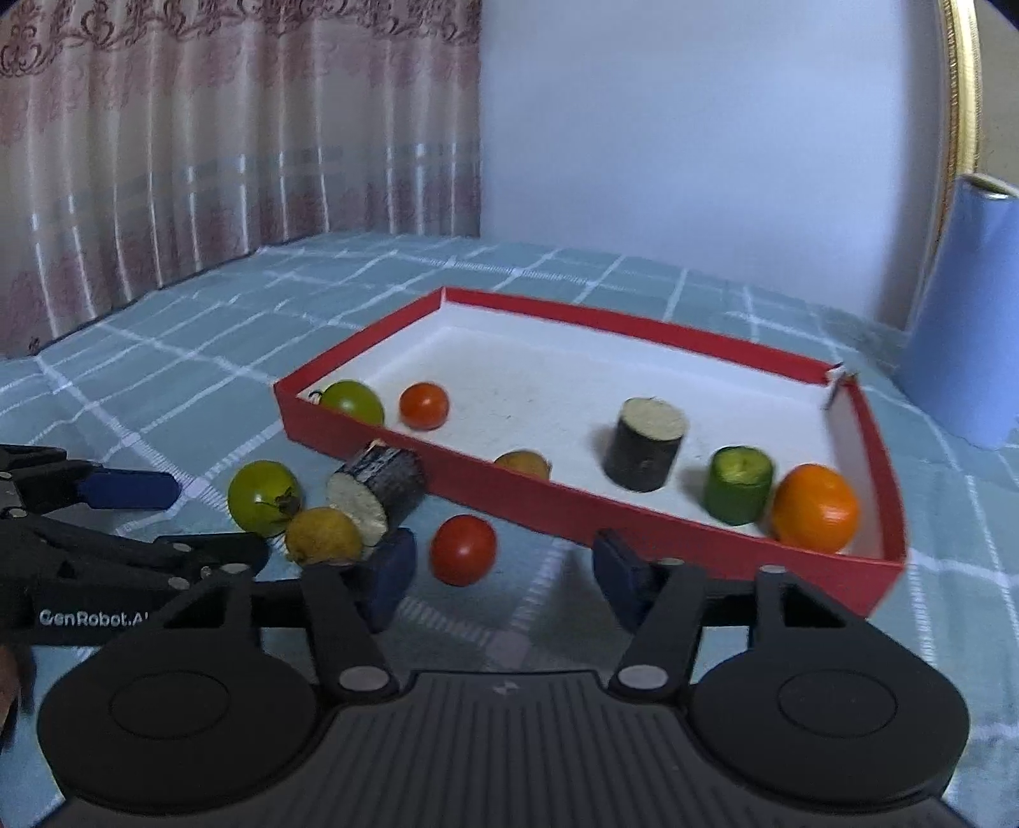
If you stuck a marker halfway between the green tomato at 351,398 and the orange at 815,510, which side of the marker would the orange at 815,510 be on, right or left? right
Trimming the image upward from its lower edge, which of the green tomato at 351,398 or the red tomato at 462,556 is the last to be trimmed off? the green tomato
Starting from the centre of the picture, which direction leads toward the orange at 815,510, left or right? right
